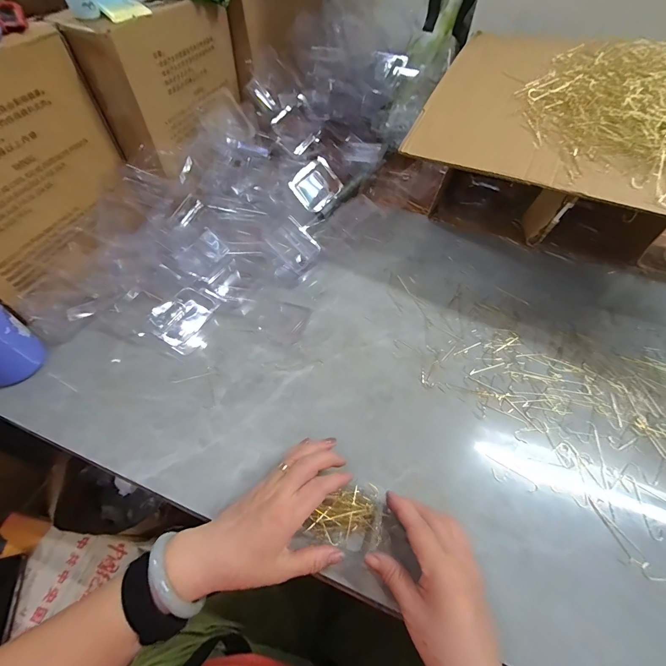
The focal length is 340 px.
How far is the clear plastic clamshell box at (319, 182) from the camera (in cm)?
62.3
